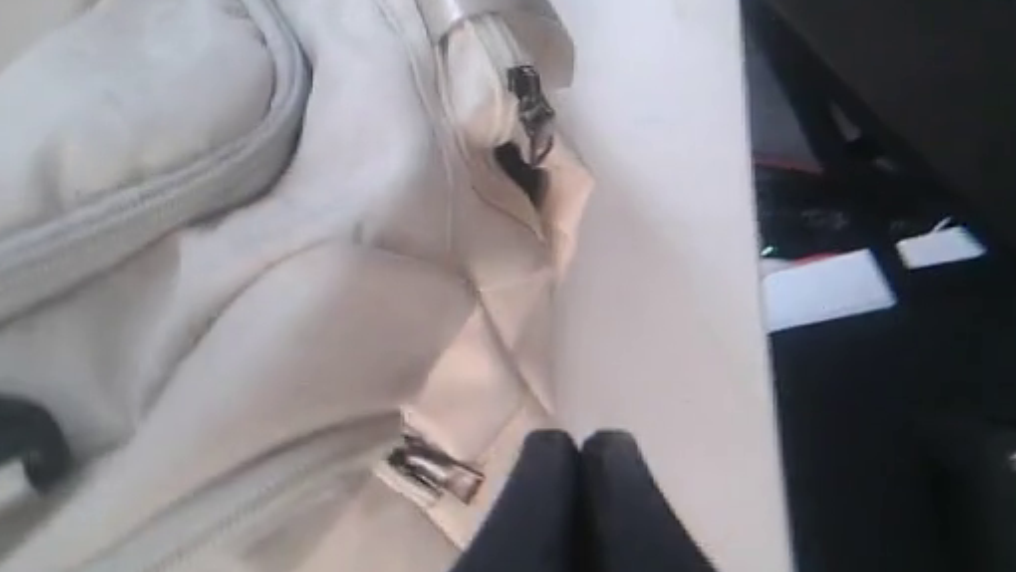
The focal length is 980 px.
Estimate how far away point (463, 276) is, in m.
0.284
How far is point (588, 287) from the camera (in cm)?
38.6
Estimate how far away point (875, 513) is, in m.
0.382
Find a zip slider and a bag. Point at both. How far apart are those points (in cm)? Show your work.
Zip slider: pixel (415, 459), depth ~ 30.7 cm
Bag: pixel (255, 200), depth ~ 28.8 cm
Offset across the image ~ 9.1 cm
Depth offset = 30.7 - 28.8 = 1.9 cm
Straight-line distance = sqrt(offset across the image**2 + depth offset**2) = sqrt(9.1**2 + 1.9**2) = 9.3 cm
